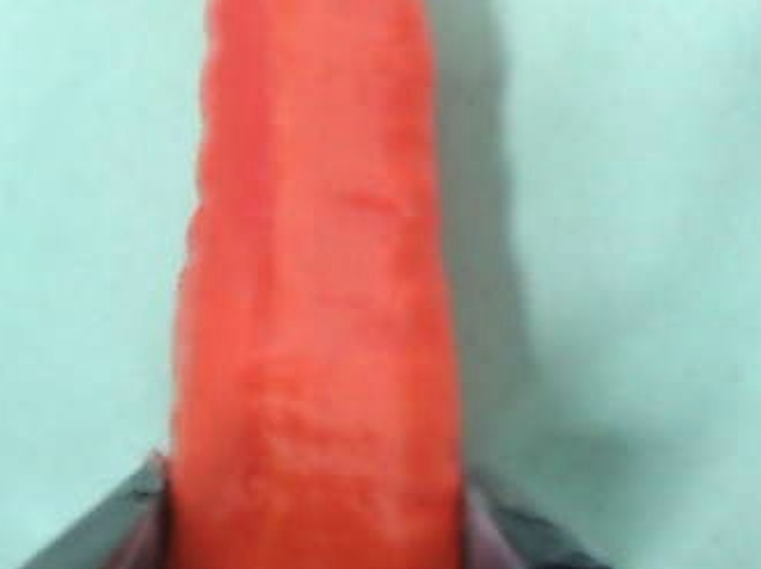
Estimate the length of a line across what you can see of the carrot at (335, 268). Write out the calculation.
Physical size ≈ 3.0 cm
Edges: (185, 268), (443, 268)
Size in pixels = 443 - 185 = 258 px
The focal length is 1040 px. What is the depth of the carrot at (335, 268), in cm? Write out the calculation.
Depth = focal length * physical size / size in pixels = 1040 * 3.0 / 258 = 12.1 cm
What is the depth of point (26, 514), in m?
0.158
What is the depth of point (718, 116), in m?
0.138
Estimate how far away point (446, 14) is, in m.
0.149
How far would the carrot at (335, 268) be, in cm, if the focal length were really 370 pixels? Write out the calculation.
Depth = focal length * physical size / size in pixels = 370 * 3.0 / 258 = 4.3 cm
